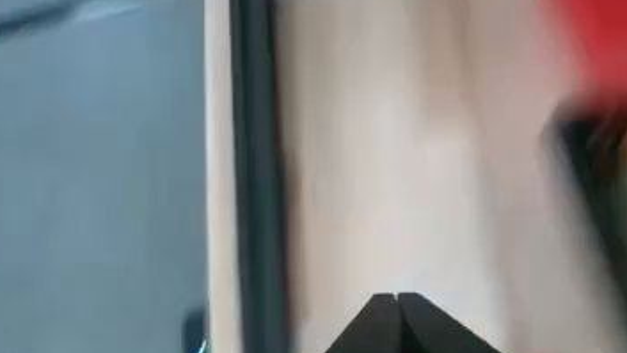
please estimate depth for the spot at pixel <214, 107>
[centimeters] 31.3
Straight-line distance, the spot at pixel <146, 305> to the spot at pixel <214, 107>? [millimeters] 1047
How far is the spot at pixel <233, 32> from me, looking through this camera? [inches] 12.5
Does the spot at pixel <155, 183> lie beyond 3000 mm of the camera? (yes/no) no
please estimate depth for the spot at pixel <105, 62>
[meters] 1.509
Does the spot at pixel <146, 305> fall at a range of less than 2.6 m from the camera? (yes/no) yes
